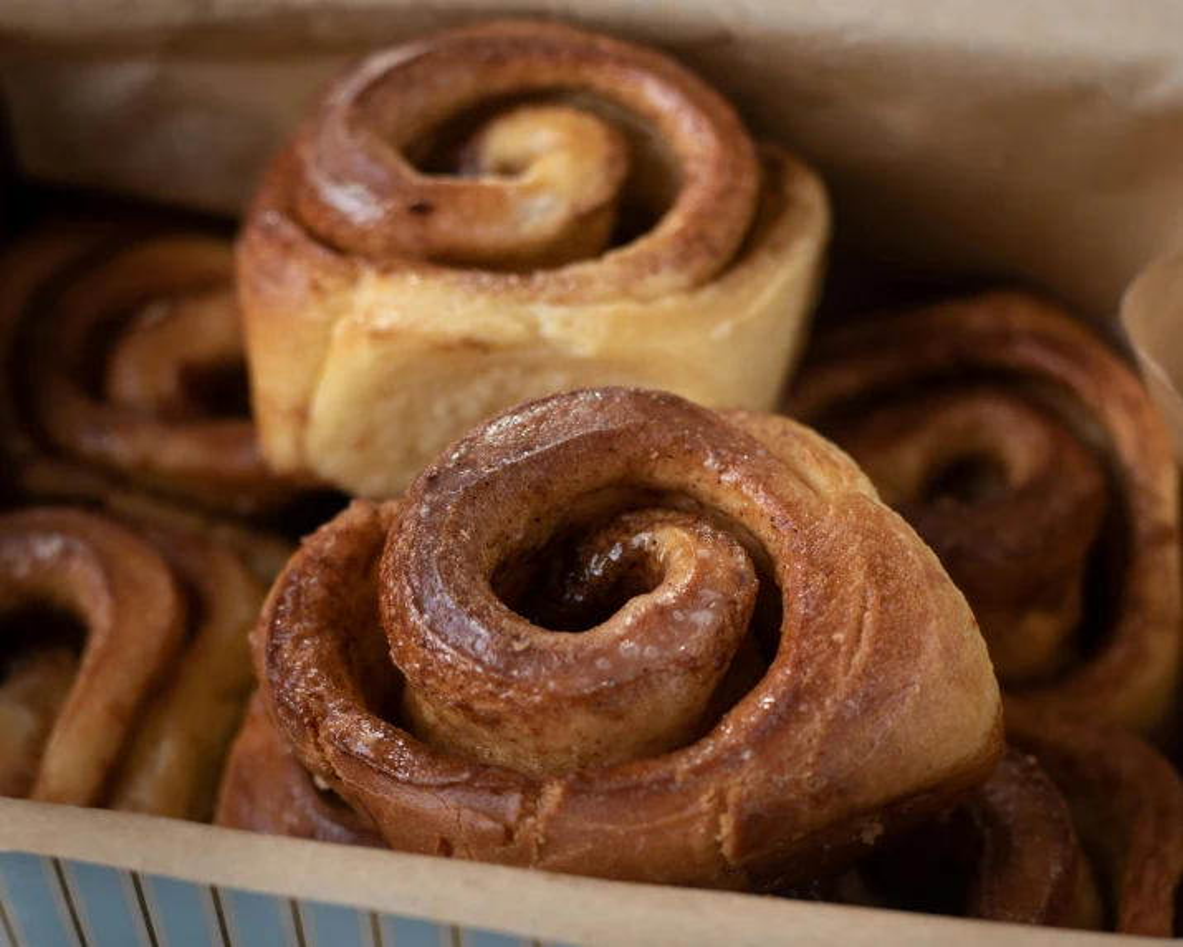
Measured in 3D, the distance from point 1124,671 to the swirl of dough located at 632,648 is 111 millimeters.
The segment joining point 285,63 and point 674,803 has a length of 178 millimeters.
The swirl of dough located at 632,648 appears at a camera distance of 255 millimeters.
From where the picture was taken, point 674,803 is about 253 millimeters away.
